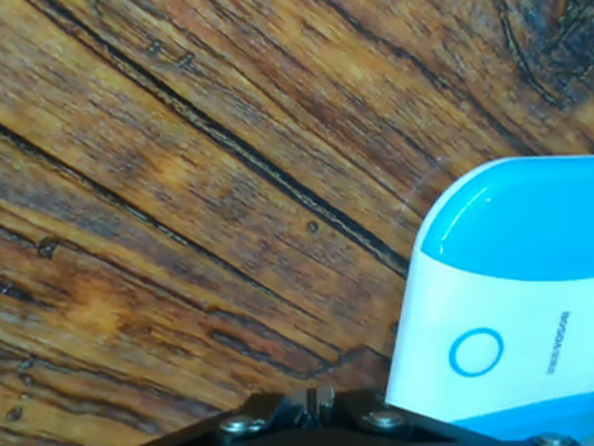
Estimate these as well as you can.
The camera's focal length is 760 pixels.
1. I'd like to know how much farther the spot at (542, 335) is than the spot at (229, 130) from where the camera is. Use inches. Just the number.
2.5
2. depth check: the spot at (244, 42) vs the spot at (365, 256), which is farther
spot at (365, 256)
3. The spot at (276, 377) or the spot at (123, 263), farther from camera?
spot at (276, 377)
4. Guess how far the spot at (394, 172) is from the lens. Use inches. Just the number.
13.2
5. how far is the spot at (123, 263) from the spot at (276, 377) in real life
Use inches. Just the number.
3.8
